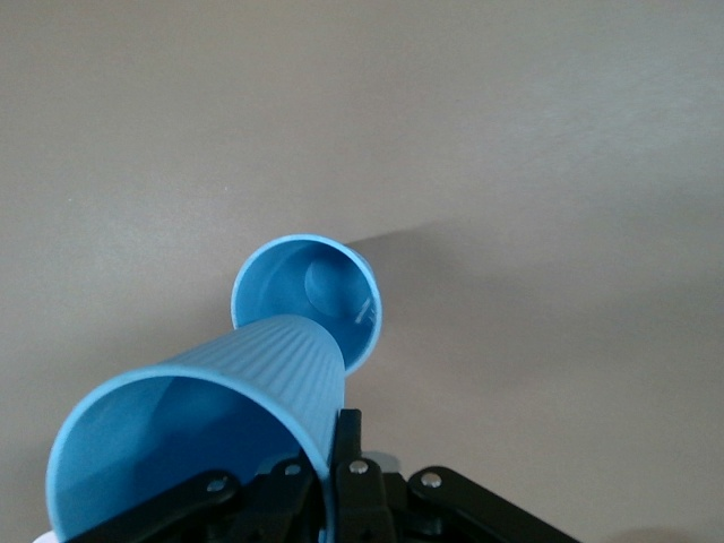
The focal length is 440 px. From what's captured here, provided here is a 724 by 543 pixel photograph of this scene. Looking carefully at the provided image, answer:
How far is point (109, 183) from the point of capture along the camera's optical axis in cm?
34.7

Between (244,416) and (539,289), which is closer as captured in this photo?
(244,416)

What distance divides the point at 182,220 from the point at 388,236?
0.534 ft

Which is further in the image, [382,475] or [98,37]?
[98,37]

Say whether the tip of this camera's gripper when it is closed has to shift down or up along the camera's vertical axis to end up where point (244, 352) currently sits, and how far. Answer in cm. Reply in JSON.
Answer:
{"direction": "up", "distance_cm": 3.4}

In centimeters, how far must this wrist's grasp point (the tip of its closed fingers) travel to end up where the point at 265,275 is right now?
13.6

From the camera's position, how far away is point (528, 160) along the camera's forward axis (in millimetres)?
309

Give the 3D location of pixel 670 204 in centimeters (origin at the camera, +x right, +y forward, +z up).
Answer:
(21.2, 30.1, 4.8)

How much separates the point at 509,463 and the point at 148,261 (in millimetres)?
330

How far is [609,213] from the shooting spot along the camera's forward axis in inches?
12.08

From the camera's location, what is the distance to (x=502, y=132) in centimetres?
30.8

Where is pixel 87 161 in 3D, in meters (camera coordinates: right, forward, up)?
(-0.222, 0.347, 0.090)

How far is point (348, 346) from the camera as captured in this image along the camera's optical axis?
0.952 feet

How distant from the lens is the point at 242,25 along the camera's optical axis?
0.318m

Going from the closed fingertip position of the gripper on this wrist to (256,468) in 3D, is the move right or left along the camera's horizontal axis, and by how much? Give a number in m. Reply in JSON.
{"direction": "left", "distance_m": 0.036}

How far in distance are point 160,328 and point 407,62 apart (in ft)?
0.929

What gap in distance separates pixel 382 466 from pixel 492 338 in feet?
0.453

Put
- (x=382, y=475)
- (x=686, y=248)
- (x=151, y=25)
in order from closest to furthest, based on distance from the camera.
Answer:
(x=382, y=475) → (x=686, y=248) → (x=151, y=25)

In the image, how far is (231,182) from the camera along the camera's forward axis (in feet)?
1.100

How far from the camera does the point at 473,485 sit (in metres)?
0.107

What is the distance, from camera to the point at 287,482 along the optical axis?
0.364 ft

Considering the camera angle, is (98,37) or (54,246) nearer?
(98,37)

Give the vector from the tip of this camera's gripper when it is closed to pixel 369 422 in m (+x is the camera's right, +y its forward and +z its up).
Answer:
(0.014, 0.187, -0.060)

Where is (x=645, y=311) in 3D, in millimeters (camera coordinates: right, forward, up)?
(202, 313, -28)

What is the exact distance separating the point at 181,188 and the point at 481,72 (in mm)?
239

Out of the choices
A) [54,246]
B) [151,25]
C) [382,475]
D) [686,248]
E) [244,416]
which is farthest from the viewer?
[54,246]

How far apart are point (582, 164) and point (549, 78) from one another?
2.50 inches
